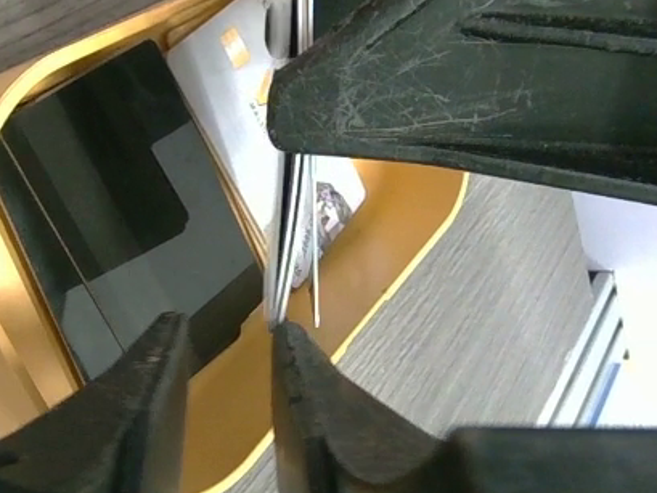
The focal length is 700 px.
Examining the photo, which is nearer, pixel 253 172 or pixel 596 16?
pixel 596 16

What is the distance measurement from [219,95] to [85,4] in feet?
0.147

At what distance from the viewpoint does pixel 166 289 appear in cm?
18.4

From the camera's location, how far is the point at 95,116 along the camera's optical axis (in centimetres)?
16.6

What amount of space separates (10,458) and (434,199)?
195 mm

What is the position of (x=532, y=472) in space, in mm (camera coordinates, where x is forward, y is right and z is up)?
(34, 10, -11)

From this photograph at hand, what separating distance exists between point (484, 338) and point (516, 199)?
0.275ft

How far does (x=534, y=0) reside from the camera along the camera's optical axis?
0.365 feet

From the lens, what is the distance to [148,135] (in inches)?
7.04

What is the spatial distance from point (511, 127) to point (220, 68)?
106 millimetres

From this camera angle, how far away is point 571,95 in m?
0.119

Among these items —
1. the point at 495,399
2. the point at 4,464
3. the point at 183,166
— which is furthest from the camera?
the point at 495,399

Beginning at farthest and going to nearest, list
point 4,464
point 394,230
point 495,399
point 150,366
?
1. point 495,399
2. point 394,230
3. point 150,366
4. point 4,464

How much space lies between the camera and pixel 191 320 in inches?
7.56

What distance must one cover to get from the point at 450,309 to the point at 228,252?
163 millimetres

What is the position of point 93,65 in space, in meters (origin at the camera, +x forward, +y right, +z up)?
(0.167, -0.059, 0.045)

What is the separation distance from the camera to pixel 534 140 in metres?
0.123

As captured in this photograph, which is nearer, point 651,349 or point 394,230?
point 394,230

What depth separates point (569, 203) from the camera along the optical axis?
47.2 centimetres

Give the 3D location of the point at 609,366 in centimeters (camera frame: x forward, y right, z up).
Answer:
(53.4, 20.2, -8.8)

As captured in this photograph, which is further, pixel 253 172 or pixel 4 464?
pixel 253 172

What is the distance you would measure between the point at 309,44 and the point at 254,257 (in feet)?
0.327

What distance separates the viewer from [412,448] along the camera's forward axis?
77mm
